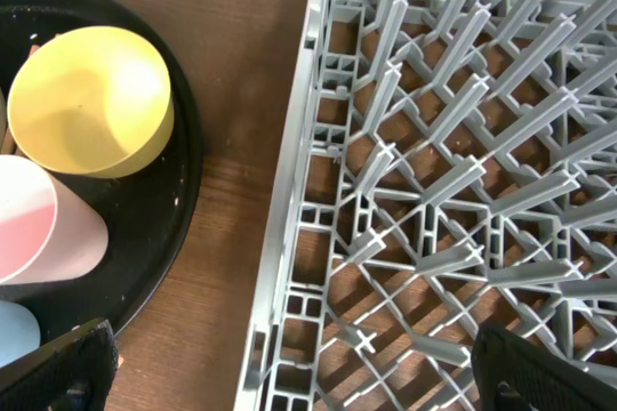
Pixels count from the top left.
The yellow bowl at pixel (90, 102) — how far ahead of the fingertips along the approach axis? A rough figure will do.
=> about 25 centimeters
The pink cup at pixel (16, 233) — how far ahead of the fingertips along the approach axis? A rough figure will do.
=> about 15 centimeters
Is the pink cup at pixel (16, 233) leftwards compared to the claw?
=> yes
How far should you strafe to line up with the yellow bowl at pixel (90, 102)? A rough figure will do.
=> left: 17 centimeters
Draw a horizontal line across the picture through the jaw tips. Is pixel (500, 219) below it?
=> no
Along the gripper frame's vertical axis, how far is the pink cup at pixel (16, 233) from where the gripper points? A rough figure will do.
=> down: 5 centimeters
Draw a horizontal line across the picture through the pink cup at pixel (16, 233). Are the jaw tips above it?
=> no
